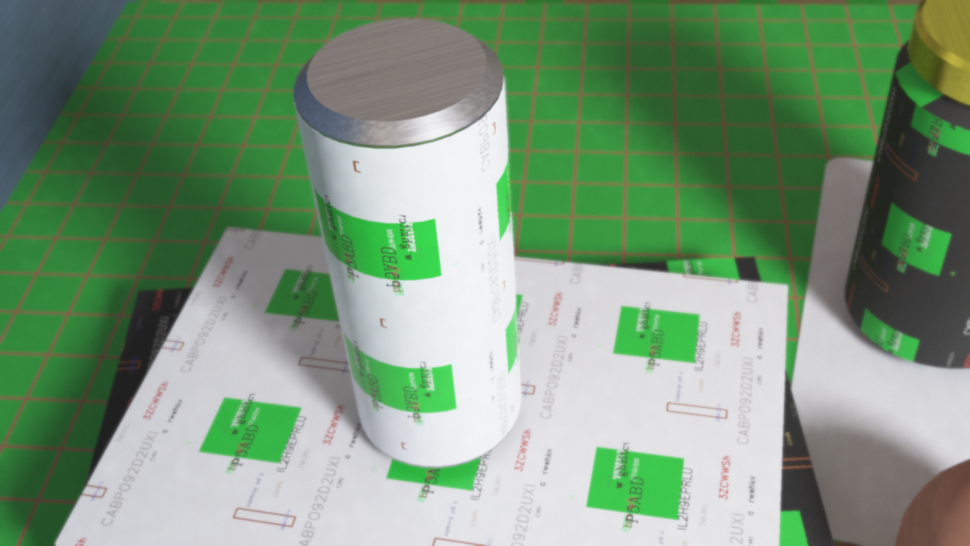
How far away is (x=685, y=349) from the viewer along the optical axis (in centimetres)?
39.5

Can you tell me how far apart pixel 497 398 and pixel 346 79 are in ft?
0.373

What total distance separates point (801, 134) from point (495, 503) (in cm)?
27.8

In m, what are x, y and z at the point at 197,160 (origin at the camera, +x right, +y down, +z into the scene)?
(-0.139, -0.054, 0.559)

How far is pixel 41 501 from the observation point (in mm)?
419

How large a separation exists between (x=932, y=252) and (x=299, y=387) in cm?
22.1

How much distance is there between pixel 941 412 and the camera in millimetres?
424

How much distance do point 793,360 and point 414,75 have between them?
0.227 metres

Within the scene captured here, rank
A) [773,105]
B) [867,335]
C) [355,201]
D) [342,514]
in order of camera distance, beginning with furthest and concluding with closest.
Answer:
1. [773,105]
2. [867,335]
3. [342,514]
4. [355,201]

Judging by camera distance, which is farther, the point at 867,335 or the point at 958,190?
the point at 867,335

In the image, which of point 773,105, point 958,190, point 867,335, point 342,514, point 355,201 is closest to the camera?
point 355,201

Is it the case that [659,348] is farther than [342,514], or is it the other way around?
[659,348]

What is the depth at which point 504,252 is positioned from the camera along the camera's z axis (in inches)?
12.52

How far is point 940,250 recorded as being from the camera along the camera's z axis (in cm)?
39.6

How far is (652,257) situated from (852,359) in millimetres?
93

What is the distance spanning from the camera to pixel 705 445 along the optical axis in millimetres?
365

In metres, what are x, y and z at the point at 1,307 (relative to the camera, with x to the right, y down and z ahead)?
(-0.206, 0.015, 0.493)

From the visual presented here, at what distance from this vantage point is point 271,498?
0.360m

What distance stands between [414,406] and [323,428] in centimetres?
5.2

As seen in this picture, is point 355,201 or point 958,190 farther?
point 958,190

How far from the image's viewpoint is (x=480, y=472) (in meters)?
0.363

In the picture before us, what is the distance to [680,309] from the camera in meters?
0.408

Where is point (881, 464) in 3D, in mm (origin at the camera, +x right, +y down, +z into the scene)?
(140, 68, 409)
